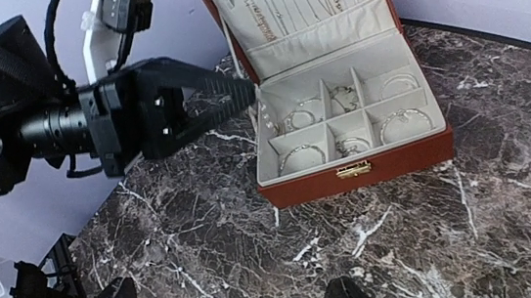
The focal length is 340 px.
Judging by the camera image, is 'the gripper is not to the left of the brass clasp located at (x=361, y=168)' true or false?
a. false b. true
a
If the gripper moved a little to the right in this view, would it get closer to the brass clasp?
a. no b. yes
b
